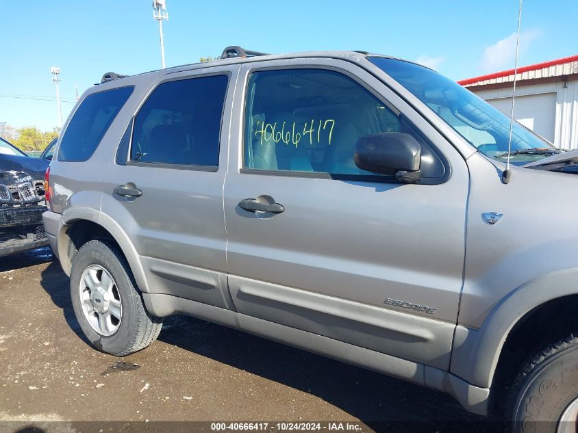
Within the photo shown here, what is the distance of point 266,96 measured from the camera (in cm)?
270

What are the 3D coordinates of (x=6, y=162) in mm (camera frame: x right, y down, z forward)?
(-3396, -651, 5401)

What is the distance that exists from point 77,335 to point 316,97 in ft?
9.69

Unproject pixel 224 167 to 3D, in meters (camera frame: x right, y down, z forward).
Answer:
(-0.39, -0.29, 2.70)

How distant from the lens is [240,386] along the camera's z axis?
3.05 meters

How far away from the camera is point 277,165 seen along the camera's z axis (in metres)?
2.59

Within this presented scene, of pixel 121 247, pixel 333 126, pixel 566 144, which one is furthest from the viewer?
pixel 566 144

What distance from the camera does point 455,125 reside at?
2.20 metres

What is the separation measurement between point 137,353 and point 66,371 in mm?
512

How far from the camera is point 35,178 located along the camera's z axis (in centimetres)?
551

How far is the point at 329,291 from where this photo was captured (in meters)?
2.30

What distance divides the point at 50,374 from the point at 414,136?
9.82 feet

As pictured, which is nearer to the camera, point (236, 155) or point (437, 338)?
point (437, 338)

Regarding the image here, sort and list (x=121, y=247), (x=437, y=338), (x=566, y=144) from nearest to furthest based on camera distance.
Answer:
1. (x=437, y=338)
2. (x=121, y=247)
3. (x=566, y=144)

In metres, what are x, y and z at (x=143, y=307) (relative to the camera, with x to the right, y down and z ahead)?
(-1.06, 0.67, 3.28)

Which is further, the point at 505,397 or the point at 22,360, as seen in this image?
the point at 22,360

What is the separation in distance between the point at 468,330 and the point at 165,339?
8.86 feet

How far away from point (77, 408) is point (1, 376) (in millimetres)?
850

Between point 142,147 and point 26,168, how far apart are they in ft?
10.4

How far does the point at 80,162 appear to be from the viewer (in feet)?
11.7

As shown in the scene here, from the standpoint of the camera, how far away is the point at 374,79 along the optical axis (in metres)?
2.29

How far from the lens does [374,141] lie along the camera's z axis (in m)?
2.02

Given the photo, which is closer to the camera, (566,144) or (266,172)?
(266,172)
